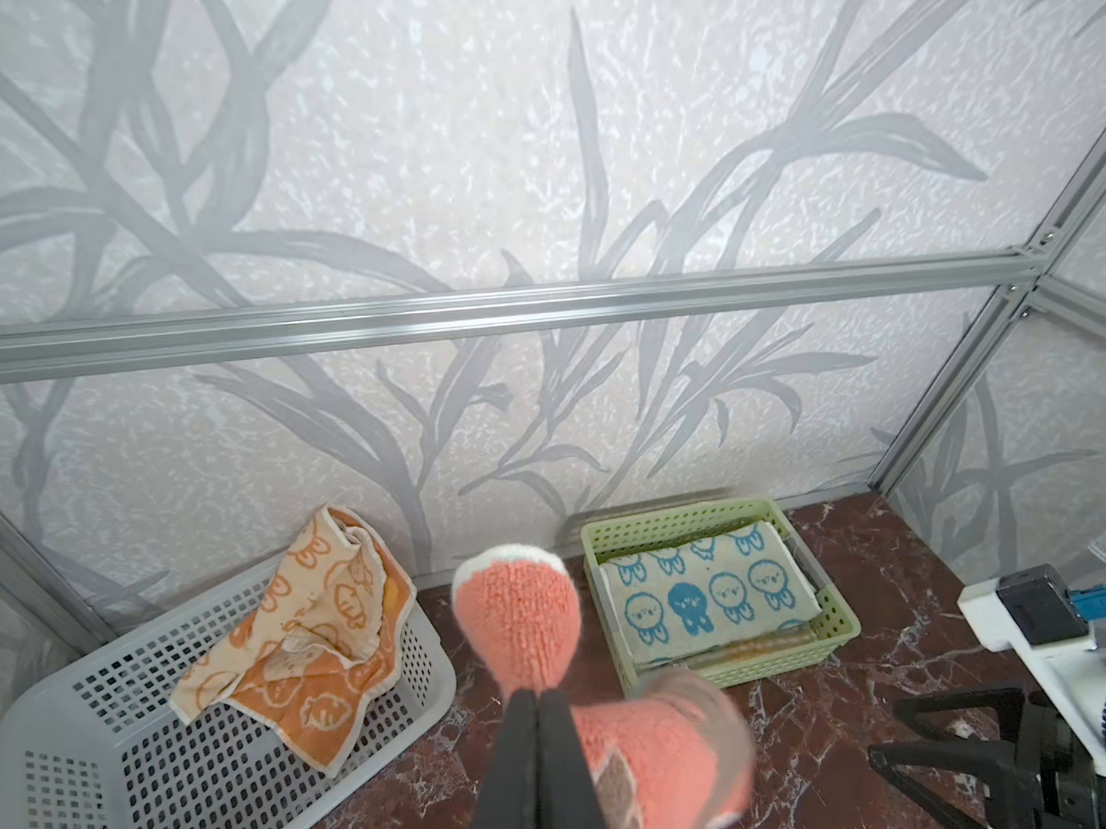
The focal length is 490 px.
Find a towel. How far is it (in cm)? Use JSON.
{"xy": [302, 666], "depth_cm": 58.2}
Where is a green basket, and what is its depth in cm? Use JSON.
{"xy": [663, 528], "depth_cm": 70.2}
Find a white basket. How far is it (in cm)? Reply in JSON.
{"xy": [126, 794], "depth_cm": 49.3}
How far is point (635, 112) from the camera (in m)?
0.417
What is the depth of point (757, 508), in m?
0.723
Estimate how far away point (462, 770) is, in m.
0.532
